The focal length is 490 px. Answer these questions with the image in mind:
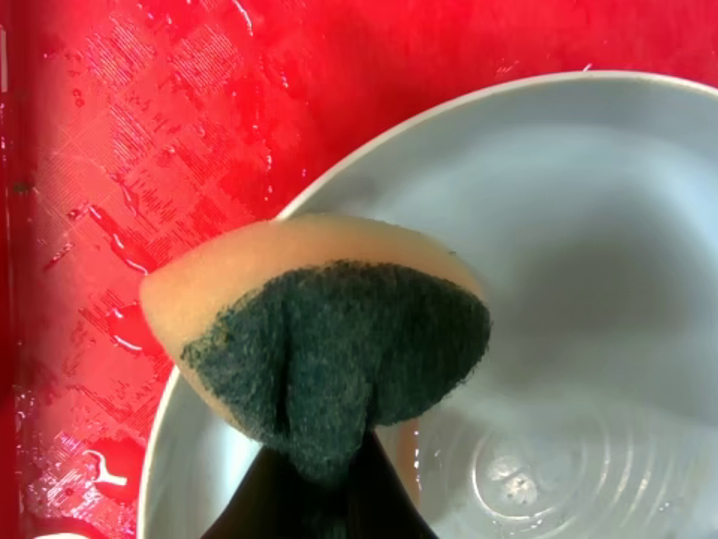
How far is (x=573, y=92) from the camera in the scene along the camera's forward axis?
0.353 ft

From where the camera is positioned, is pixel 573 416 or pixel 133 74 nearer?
pixel 133 74

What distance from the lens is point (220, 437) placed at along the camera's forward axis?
108mm

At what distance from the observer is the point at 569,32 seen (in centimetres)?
11.5

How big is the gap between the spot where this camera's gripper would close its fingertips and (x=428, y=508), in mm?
48

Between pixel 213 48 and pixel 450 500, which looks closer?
pixel 213 48

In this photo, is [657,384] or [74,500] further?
[657,384]

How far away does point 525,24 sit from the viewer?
0.112m

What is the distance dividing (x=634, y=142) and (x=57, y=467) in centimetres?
15.2

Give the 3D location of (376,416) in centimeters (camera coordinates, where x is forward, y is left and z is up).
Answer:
(8.2, -0.3, -2.5)

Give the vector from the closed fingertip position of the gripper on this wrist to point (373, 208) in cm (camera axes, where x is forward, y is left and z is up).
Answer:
(1.3, -1.0, 4.7)

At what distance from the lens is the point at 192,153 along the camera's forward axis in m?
0.101

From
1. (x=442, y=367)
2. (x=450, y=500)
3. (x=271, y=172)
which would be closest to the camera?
(x=442, y=367)

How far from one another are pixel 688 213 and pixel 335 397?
0.342ft

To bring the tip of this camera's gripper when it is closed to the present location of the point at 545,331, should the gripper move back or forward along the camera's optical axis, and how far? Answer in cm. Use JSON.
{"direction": "forward", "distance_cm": 2.8}

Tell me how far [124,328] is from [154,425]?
0.023m

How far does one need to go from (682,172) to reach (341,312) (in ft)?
0.316

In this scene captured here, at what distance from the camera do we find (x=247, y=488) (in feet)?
0.215

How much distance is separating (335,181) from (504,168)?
39mm

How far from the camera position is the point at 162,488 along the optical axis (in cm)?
10.6

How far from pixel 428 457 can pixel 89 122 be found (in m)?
0.109

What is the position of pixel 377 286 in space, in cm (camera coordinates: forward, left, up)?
(7.6, -0.3, -0.3)

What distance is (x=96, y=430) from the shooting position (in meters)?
0.106

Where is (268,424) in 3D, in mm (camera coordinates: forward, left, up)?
(76, 14, -25)

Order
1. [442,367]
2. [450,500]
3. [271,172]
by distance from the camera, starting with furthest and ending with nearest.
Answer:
1. [450,500]
2. [271,172]
3. [442,367]

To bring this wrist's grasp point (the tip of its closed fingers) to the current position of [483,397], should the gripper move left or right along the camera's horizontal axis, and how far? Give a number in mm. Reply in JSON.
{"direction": "right", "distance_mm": 38}

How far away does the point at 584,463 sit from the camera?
0.440 ft
